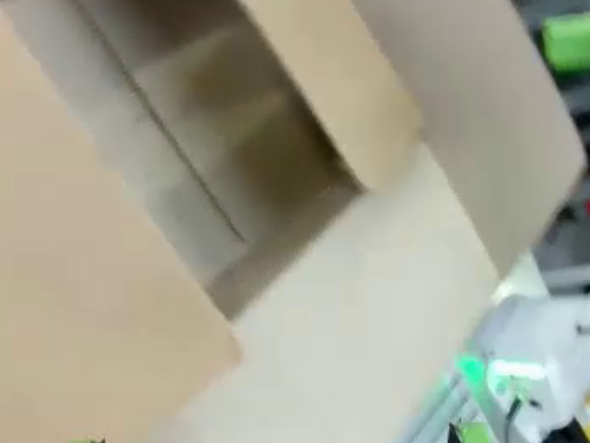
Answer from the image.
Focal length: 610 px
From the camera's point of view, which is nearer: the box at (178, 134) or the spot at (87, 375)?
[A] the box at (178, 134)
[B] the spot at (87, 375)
[B]
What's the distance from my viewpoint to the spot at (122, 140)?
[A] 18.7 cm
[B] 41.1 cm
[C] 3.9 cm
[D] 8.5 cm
[B]
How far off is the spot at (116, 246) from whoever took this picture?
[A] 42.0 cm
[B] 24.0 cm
[B]
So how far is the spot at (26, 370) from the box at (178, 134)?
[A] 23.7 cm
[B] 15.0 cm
[A]
